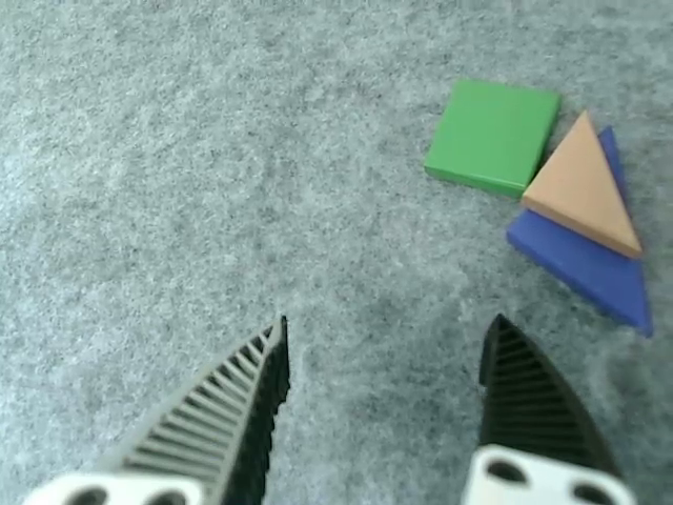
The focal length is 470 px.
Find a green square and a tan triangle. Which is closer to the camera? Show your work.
Green square: pixel (494, 128), depth ≈ 16.3 cm
Tan triangle: pixel (573, 192), depth ≈ 14.2 cm
Compare the depths: 14.2 < 16.3
Closer: tan triangle
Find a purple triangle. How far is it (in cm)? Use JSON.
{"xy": [604, 276], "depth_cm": 13.8}
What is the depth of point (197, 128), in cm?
21.3
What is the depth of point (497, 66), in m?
0.18
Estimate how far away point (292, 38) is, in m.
0.21
